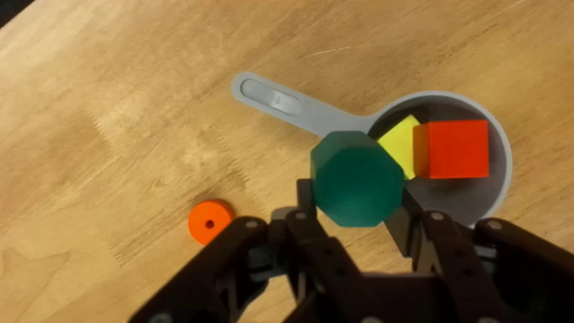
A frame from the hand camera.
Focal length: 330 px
### Suppose the green block located at (357,176) were placed in the yellow block located at (395,141)'s spot. Would it appear smaller in the camera image than it does now?
yes

### If the red-orange wooden-looking cube located at (449,141) were pushed sideways toward the image's nearest edge, would it go left or right?
right

### Seen from the camera, is the motion right or left when the hand shifts sideways from where the green block located at (357,176) is to where the red-orange wooden-looking cube located at (449,141) is?
right

